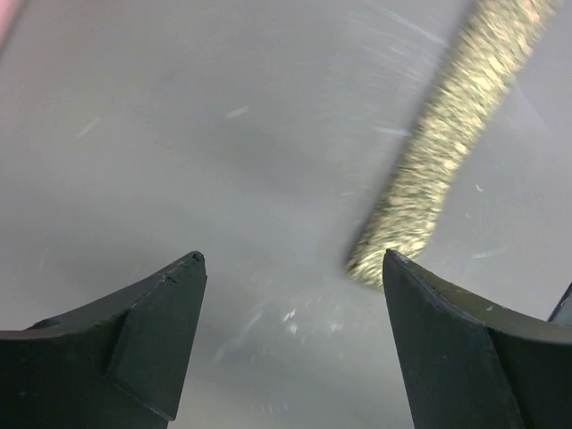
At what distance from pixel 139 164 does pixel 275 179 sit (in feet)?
0.323

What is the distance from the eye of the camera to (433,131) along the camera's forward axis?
0.768ft

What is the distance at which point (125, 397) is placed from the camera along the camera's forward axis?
8.1 centimetres

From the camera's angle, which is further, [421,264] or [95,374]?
[421,264]

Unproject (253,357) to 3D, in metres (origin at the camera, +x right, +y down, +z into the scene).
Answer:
(-0.029, 0.112, 0.272)

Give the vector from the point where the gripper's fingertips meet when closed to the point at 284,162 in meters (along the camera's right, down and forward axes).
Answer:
(-0.005, -0.057, 0.101)

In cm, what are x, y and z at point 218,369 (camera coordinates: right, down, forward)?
(-5.7, 12.1, 27.3)

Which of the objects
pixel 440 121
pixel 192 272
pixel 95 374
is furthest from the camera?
pixel 440 121

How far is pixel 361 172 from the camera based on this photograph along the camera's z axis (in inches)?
9.92

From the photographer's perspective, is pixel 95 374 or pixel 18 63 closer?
pixel 95 374

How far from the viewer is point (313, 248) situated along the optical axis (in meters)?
0.260

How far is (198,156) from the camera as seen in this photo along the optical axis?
250 millimetres

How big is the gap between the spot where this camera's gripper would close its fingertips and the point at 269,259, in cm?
11.3

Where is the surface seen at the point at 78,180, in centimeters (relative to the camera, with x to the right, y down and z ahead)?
(-15.4, -2.5, 25.2)

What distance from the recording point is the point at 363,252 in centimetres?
23.3

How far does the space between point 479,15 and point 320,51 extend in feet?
0.368

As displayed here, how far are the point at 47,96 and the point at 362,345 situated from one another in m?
0.295

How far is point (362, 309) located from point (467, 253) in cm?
9.0

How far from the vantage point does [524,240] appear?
0.261m

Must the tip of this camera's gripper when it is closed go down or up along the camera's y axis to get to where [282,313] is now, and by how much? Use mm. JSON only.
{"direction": "down", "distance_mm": 56}

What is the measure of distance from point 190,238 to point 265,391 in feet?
0.447

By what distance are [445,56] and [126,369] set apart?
0.262 meters

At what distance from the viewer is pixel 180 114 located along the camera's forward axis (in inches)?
9.66

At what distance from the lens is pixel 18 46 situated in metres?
0.239

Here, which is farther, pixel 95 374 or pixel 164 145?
pixel 164 145

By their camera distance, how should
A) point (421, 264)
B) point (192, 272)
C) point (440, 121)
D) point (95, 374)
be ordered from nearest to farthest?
point (95, 374)
point (192, 272)
point (440, 121)
point (421, 264)

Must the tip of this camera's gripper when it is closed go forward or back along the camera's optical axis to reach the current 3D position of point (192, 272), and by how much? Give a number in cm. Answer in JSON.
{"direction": "back", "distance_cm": 1.8}
